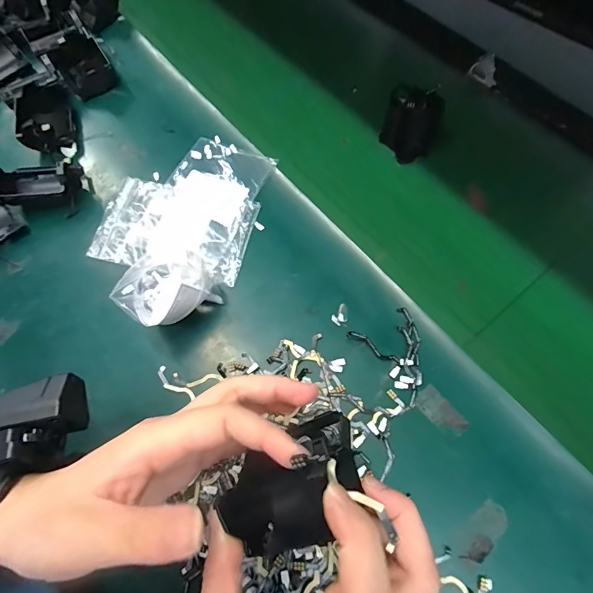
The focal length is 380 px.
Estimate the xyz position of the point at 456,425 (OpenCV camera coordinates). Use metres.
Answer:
(0.129, 0.104, 0.308)

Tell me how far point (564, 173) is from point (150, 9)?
1.949 ft

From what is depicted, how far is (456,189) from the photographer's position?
16.97 inches

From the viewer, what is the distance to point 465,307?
0.37 meters

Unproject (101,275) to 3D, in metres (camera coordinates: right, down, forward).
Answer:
(-0.188, -0.020, 0.369)

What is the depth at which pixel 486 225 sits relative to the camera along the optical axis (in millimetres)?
412

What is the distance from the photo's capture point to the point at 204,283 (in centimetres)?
32.4

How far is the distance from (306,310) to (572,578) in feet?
0.88

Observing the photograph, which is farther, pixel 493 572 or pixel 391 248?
pixel 391 248

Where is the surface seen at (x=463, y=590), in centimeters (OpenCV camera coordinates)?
(11.5, 20.2, 26.4)

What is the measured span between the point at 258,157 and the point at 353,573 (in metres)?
0.38

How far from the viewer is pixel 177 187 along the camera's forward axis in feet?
1.34

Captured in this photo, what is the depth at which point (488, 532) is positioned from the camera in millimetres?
277

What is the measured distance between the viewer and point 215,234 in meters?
0.38

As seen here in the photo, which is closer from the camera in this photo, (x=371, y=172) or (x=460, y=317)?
(x=460, y=317)

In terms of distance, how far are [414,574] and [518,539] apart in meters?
0.17

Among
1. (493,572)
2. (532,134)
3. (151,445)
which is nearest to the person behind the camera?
(151,445)

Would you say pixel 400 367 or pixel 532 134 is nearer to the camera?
pixel 400 367

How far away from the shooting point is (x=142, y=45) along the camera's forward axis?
0.49m

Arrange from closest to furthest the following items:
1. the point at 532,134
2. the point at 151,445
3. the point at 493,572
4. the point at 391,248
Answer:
the point at 151,445, the point at 493,572, the point at 391,248, the point at 532,134

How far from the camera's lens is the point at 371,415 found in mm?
311

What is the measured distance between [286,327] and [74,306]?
7.84 inches

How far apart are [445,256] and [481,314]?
74 mm
